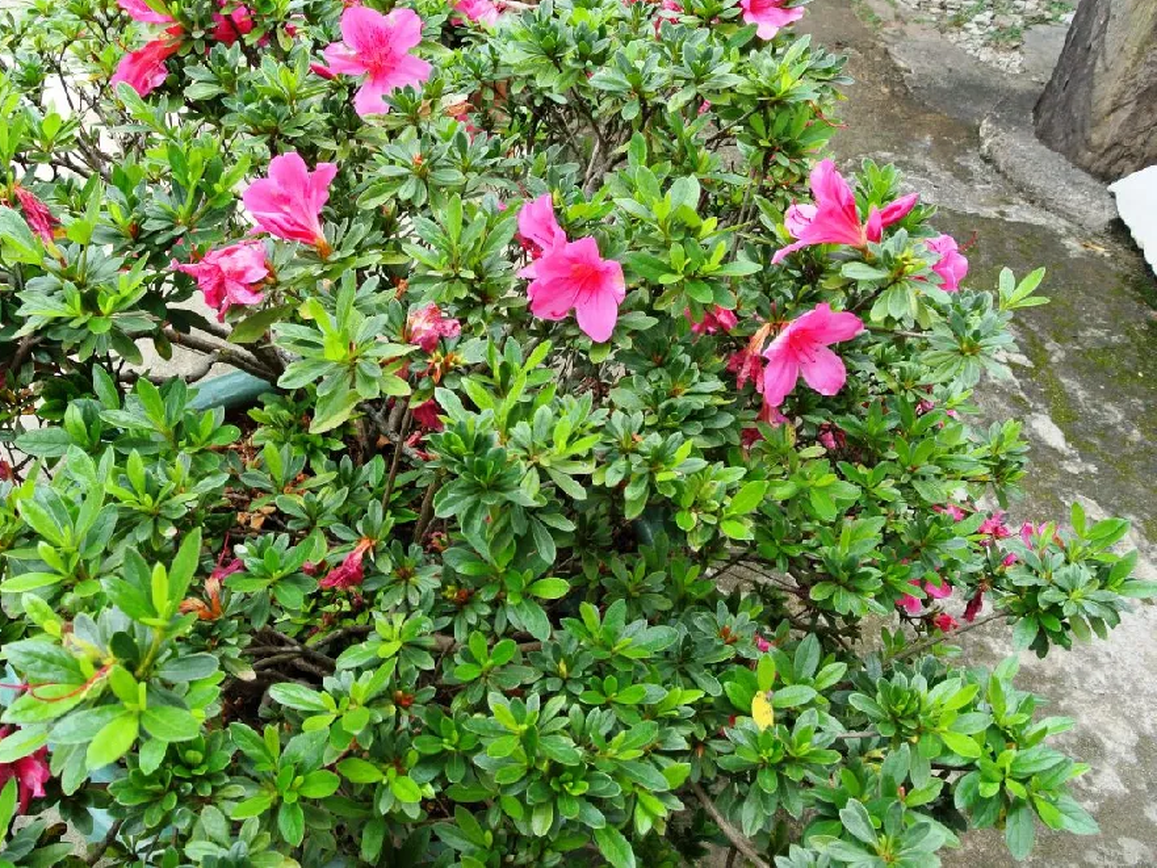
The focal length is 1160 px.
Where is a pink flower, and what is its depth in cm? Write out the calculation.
Position in the image: (570, 275)
Edge pixels: (523, 208), (612, 334)
Size in pixels = sqrt((612 - 523)^2 + (334 - 208)^2) = 154 px
Real size: about 8.5 cm
Distance from the camera = focal length * real size / size in pixels = 1160 * 8.5 / 154 = 64.0 cm
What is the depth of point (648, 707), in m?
0.62
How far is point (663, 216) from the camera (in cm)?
65.1
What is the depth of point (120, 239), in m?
0.65
